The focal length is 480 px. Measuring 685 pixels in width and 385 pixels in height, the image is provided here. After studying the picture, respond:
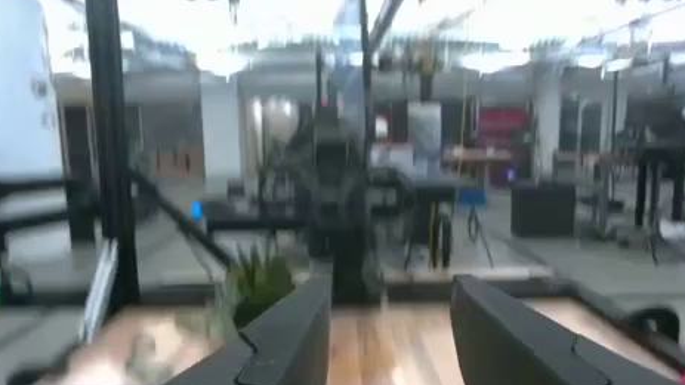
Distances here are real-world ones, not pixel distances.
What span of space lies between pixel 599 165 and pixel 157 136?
4.196 m

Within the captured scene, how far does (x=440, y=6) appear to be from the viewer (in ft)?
14.452

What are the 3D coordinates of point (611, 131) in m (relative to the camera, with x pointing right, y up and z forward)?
(2.611, 0.595, 4.646)

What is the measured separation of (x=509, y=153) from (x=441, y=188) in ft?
11.954

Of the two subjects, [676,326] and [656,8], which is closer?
[676,326]

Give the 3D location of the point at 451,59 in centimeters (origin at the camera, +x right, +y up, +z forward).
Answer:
(102.3, 123.3, 453.1)

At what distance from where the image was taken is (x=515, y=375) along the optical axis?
0.244ft

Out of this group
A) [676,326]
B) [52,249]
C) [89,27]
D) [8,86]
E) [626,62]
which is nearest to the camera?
[676,326]

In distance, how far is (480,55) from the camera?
15.038ft

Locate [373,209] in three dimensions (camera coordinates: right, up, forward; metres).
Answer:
(0.041, -0.023, 0.638)

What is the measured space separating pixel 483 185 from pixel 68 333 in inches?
173.50

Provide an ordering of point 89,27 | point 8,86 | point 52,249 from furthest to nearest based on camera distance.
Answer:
point 8,86
point 52,249
point 89,27

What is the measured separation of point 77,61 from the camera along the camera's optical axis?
13.098ft

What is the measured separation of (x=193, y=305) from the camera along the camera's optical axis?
77.4 cm

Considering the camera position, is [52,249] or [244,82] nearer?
[52,249]

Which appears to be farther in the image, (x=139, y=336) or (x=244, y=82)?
(x=244, y=82)

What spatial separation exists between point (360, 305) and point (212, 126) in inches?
150.38

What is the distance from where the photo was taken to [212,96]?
4268mm

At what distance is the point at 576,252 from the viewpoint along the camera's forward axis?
4.187 metres

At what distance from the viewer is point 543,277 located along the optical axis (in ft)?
2.756

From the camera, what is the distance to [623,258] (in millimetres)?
3952

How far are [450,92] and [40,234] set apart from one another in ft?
13.791

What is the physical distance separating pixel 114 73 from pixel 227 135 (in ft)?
12.123
